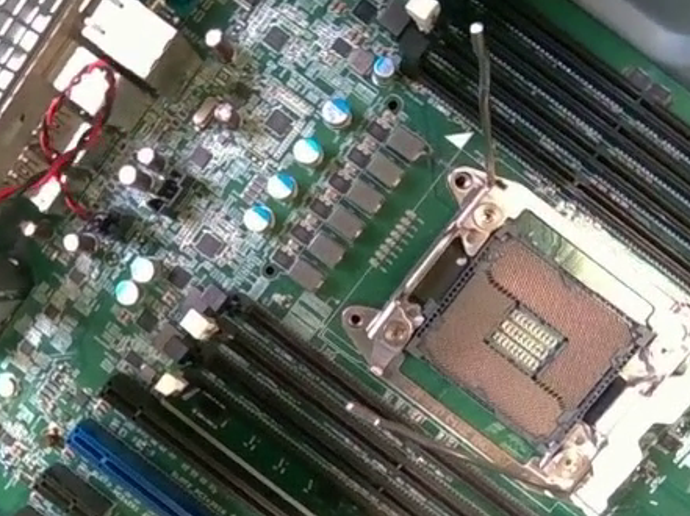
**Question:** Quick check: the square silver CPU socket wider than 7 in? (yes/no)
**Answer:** no

